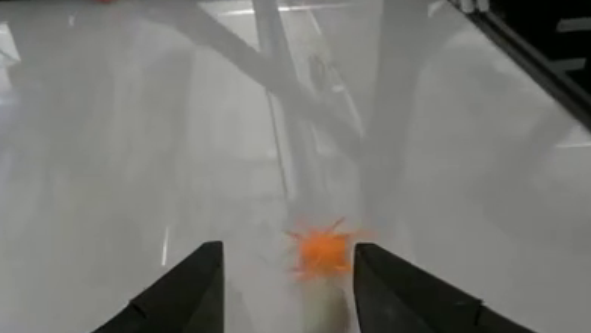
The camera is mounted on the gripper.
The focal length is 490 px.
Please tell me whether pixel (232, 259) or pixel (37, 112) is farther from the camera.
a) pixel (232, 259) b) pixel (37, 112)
b)

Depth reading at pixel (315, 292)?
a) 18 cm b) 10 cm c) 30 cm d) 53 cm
a)

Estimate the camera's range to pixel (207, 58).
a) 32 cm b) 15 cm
a)

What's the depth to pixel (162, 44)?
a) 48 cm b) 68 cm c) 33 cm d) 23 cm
c)

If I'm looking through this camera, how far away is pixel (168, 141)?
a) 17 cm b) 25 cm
b)

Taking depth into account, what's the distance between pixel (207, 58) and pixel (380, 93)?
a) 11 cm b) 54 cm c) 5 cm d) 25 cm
a)

